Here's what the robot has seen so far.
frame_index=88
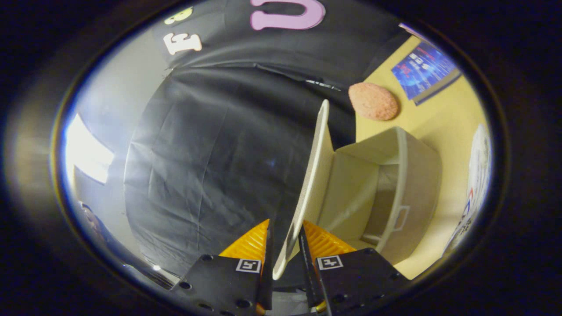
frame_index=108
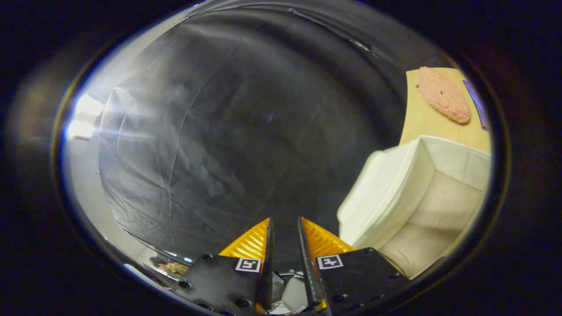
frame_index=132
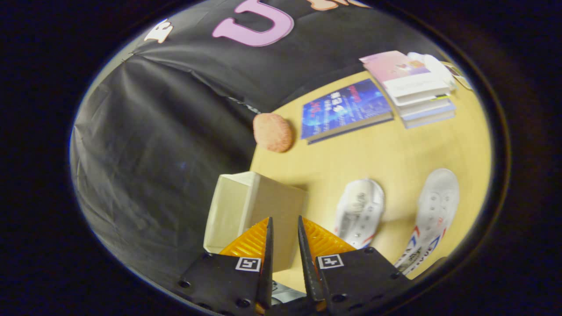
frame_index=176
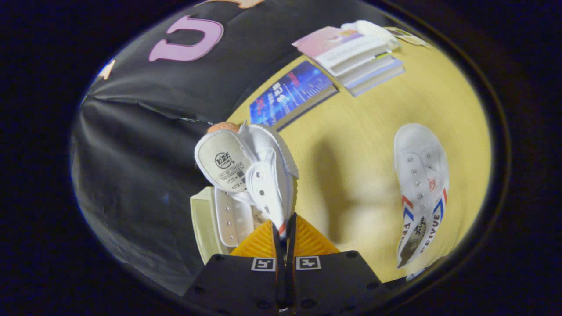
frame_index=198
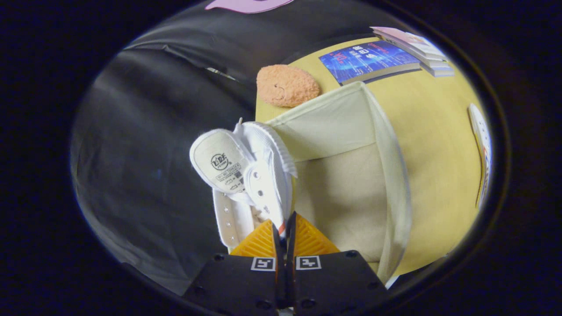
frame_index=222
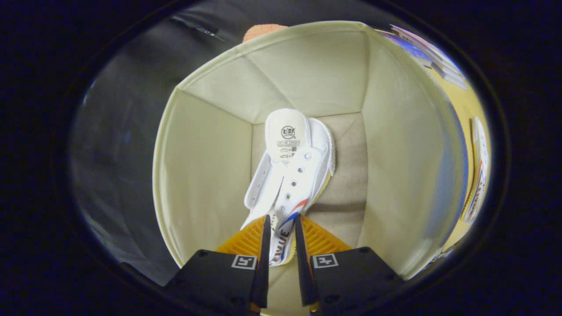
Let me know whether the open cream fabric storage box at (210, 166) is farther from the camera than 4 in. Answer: Yes.
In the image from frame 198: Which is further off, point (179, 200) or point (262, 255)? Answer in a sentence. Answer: Point (179, 200) is farther.
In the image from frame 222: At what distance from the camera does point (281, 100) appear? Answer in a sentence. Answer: It's roughly 6.7 in from the lens.
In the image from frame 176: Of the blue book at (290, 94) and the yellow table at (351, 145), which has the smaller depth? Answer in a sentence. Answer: That's the yellow table.
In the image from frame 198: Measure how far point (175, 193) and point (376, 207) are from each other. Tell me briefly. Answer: 20.9 in or so.
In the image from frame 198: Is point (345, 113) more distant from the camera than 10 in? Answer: No.
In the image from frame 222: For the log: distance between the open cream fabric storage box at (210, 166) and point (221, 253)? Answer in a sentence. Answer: That's roughly 5.6 in.
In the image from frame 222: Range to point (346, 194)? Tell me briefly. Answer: 7.9 in.
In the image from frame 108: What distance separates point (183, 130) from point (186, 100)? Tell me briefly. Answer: Around 3.4 in.
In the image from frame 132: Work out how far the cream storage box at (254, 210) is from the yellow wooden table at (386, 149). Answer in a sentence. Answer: They're about 11.8 in apart.
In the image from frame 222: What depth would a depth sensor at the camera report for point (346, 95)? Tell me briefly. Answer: Somewhere near 5.8 in.
